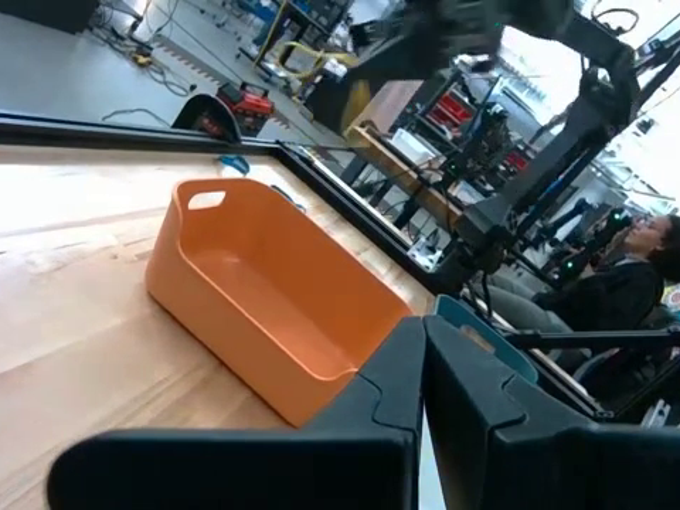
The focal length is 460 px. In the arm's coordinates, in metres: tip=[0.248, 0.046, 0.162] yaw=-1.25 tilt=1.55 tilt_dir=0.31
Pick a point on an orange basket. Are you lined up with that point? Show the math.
Orange basket: at (272, 295)
Going straight down, the gripper lands: below the picture
Gap right in the picture ≈ -0.014 m
Gap up in the picture ≈ 0.293 m
Picture right, in the arm's axes = (cos(yaw), sin(yaw)) = (cos(-1.25), sin(-1.25)) = (0.315, -0.949)
Picture up, in the arm's axes = (-sin(yaw), cos(yaw)) = (0.949, 0.315)
Move = gap right × picture right + gap up × picture up = -0.014 × (0.315, -0.949) + 0.293 × (0.949, 0.315) = (0.274, 0.106) m
Goal = tip + move = (0.248, 0.046) + (0.274, 0.106) = (0.522, 0.152) m
Distance to move = √(0.274² + 0.106²) = 0.294 m
Lined up (within 0.02 m)? 0.294 ≥ 0.02, so no
